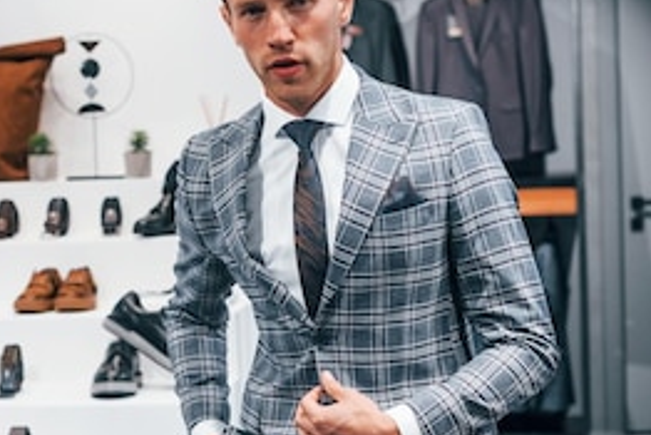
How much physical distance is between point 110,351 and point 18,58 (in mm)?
1762

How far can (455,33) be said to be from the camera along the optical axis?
8.81 metres

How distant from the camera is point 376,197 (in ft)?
7.54

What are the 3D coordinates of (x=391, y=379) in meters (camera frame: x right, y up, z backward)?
(0.08, -0.20, -2.32)

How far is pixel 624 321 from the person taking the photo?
30.4ft

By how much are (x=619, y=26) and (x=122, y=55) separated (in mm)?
3614

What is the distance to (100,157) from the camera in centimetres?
629

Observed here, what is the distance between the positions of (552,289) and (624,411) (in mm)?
871

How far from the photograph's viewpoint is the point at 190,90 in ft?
20.6

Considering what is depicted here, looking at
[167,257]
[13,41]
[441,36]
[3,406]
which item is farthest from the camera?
[441,36]

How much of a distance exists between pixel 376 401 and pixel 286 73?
0.42 m

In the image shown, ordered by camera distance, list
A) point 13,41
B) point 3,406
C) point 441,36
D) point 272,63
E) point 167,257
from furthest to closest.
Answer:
point 441,36 → point 13,41 → point 167,257 → point 3,406 → point 272,63

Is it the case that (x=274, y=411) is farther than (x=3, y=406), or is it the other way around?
(x=3, y=406)

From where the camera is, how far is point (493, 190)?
2.33 m

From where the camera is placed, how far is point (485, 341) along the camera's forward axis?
2.33 metres

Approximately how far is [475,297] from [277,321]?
0.83 ft

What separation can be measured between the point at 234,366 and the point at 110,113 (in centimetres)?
185

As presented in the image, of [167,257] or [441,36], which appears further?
[441,36]

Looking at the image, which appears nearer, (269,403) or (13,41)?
(269,403)

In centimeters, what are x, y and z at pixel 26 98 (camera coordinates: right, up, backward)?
(-98, 39, -610)

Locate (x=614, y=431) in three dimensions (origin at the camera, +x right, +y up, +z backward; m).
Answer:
(1.42, -1.05, -9.28)

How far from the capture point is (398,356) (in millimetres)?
2320

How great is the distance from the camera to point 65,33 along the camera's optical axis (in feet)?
20.8
